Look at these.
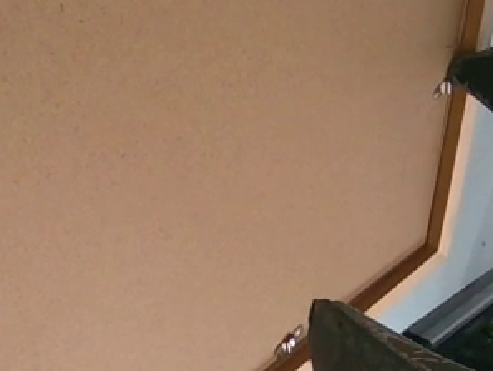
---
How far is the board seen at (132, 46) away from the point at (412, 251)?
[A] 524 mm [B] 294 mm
[B] 294 mm
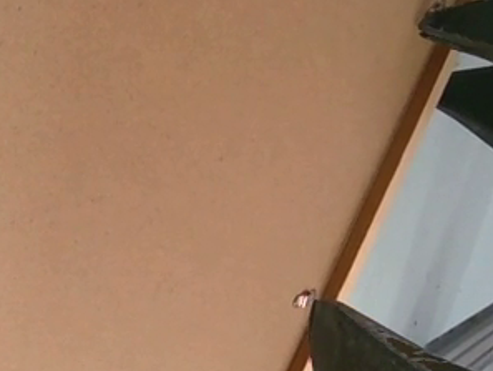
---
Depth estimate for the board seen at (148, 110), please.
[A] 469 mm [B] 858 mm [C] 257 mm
[C] 257 mm
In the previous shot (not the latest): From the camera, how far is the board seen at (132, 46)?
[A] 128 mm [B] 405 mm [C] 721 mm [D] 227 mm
[D] 227 mm
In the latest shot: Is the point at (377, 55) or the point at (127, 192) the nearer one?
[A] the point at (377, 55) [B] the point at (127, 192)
[B] the point at (127, 192)
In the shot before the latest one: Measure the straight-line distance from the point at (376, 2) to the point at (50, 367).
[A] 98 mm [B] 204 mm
[B] 204 mm
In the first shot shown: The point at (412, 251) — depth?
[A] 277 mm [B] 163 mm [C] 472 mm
[C] 472 mm
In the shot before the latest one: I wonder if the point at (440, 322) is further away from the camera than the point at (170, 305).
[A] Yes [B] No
[A] Yes
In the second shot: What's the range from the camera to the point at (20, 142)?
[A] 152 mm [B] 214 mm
[B] 214 mm
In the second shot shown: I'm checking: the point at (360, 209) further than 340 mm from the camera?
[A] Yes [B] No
[A] Yes
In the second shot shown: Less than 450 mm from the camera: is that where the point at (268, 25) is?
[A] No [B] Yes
[B] Yes
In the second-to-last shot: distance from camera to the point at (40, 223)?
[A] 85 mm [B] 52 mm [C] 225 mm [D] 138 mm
[C] 225 mm
